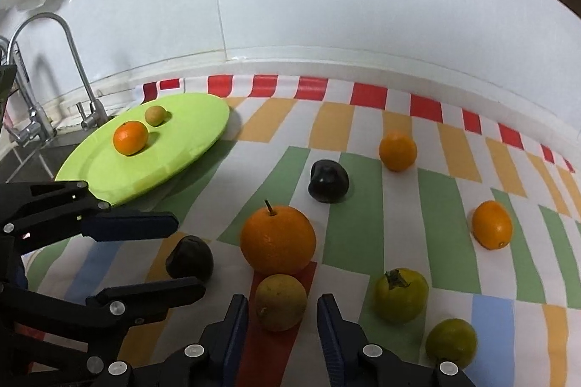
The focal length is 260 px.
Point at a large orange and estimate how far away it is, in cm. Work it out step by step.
Location: (277, 236)
Opposite edges: (240, 233), (315, 247)
Size in pixels = sqrt((315 - 240)^2 + (247 - 233)^2) = 76 px
Real size ≈ 3.9 cm
Depth = focal length * real size / size in pixels = 260 * 3.9 / 76 = 13.3 cm
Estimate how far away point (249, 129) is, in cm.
25.3
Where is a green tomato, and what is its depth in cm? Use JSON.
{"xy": [402, 290], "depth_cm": 11.0}
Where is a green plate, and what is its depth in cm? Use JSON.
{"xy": [117, 177], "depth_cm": 21.8}
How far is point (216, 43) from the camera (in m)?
0.297
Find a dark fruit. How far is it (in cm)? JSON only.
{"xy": [329, 179], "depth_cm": 16.6}
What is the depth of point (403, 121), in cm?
25.2
